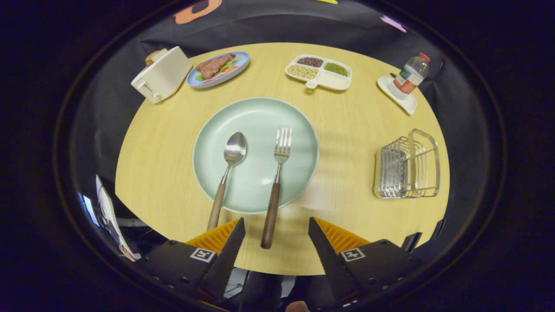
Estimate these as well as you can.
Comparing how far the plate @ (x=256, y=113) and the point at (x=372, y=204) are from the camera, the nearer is the point at (x=372, y=204).
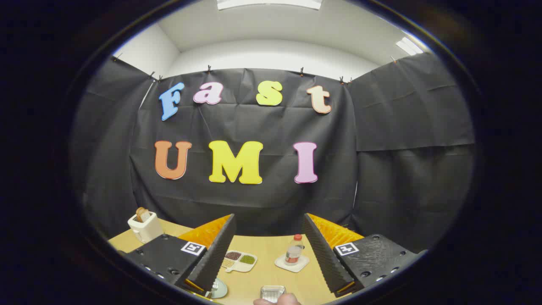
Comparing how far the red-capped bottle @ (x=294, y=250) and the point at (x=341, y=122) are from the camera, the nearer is the red-capped bottle @ (x=294, y=250).
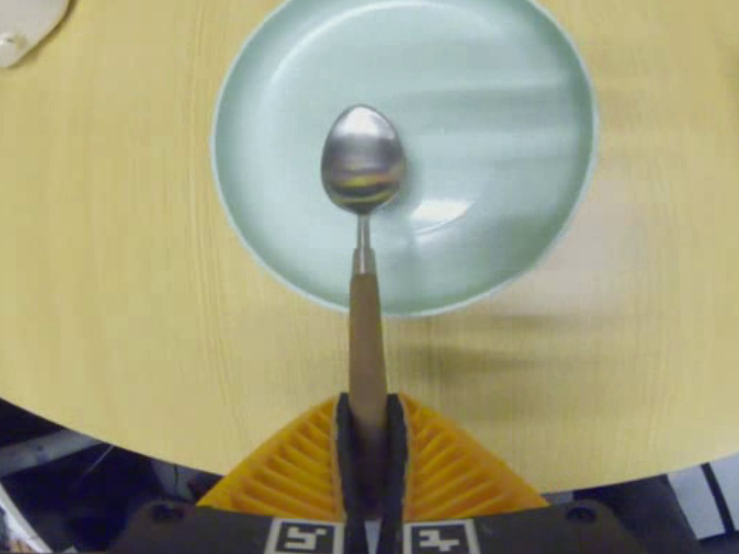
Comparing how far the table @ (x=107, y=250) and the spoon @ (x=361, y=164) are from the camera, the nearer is the spoon.
